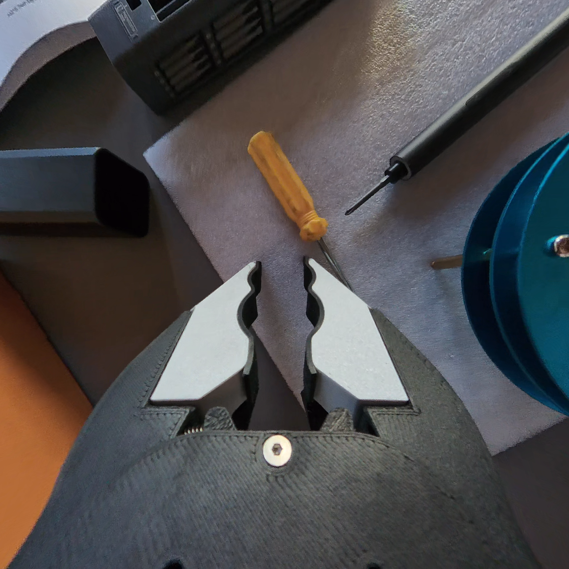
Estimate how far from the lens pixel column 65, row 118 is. Roughly 173 mm.
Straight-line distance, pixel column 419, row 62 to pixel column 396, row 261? I get 120 mm.
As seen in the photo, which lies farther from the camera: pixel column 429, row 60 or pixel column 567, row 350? That's pixel column 429, row 60.
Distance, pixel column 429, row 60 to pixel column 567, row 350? I get 168 mm.
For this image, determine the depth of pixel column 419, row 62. About 144 mm.
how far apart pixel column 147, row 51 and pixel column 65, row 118 It comes to 97 mm.
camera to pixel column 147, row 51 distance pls I'd say 128 mm.
